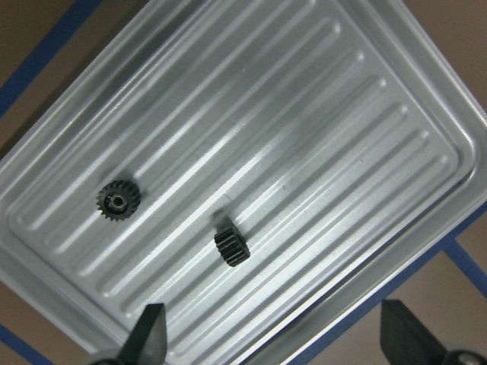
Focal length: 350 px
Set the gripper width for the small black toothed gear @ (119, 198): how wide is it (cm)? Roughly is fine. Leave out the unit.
2
